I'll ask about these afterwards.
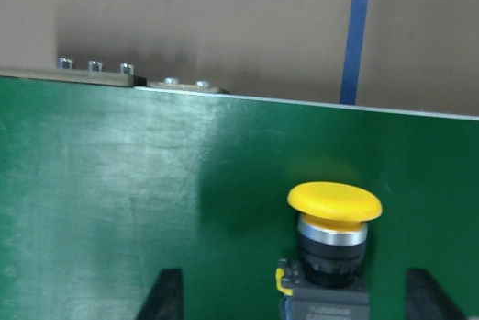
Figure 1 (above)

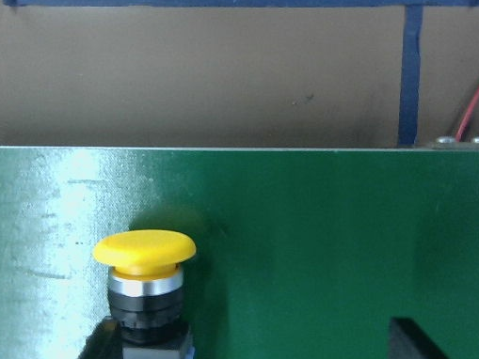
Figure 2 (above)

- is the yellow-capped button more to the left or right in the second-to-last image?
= right
